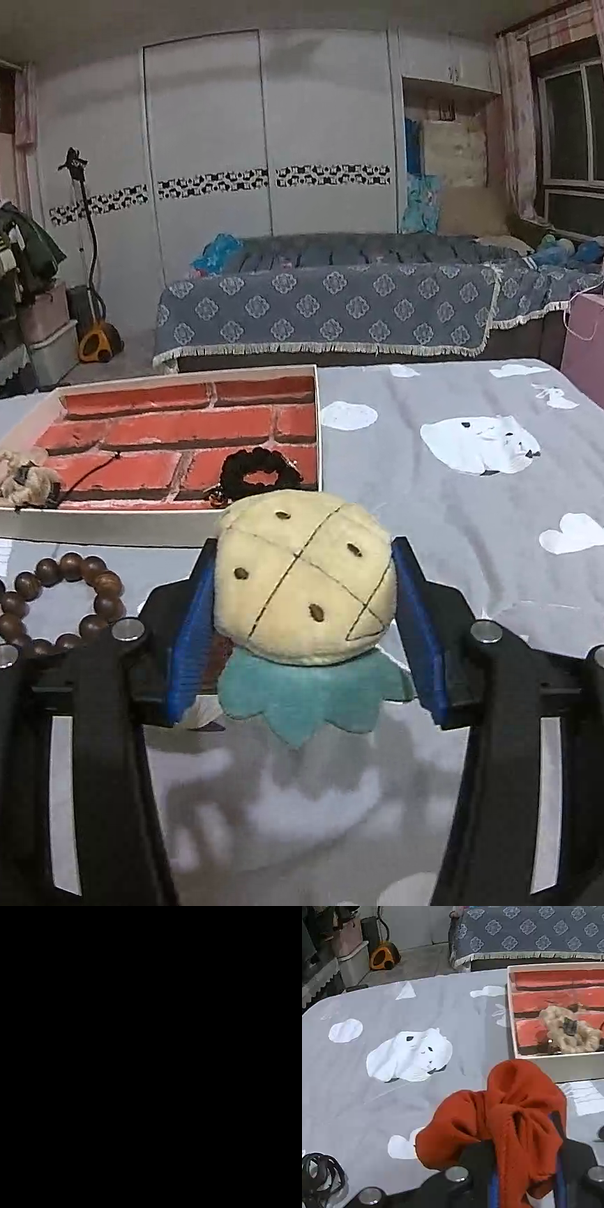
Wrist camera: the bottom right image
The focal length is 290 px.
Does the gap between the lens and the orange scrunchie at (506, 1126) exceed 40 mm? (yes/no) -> Yes
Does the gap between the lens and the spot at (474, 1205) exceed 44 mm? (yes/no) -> Yes
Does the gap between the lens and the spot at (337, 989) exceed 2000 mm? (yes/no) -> Yes
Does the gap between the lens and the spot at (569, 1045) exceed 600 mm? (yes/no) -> No
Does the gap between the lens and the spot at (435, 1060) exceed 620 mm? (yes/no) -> No
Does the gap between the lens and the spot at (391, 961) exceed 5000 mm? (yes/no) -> No
